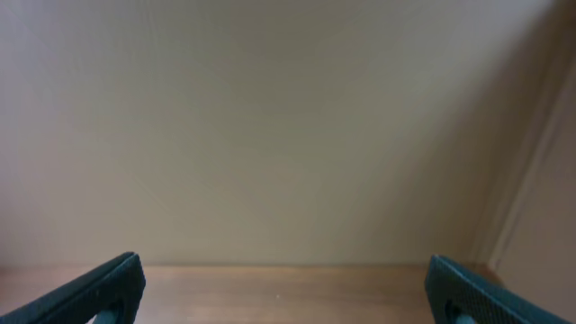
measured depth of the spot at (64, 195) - 0.780 m
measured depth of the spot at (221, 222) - 0.812 m
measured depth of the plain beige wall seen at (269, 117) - 0.665 m
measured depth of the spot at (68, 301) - 0.065 m
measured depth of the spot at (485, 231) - 0.809 m
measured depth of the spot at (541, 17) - 0.565 m
